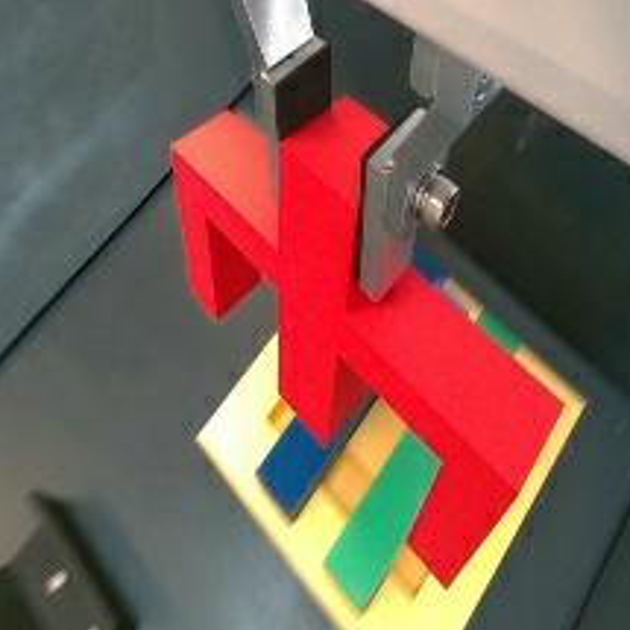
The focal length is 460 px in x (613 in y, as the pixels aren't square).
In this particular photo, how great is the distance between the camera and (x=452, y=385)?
0.449ft

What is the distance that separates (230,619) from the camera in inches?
15.31

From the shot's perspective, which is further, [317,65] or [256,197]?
[256,197]

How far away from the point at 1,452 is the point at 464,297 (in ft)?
1.520

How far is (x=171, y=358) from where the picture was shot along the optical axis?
47.2 centimetres

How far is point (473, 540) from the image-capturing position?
150 mm

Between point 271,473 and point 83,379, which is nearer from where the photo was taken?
point 271,473

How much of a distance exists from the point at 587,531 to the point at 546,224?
206 millimetres

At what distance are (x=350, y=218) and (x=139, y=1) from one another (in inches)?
19.87

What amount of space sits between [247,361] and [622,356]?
0.352m

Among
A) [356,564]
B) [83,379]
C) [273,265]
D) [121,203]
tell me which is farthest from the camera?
[121,203]

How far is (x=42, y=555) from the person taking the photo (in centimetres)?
41.0

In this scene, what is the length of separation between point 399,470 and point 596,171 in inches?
9.06

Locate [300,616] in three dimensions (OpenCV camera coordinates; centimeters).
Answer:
(-1.3, 19.4, 38.6)

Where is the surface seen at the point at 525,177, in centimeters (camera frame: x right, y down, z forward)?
(18.5, -9.1, 40.1)

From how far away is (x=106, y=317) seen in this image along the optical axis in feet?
1.616

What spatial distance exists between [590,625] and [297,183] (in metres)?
0.381

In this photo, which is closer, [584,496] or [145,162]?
[584,496]

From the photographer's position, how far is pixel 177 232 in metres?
0.523

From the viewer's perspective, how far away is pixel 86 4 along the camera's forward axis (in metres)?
0.494

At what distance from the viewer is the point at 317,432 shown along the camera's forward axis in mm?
195

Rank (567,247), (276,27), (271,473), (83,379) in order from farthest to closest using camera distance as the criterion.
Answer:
(83,379), (567,247), (271,473), (276,27)

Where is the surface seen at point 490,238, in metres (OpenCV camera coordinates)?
(0.179, -0.058, 0.466)
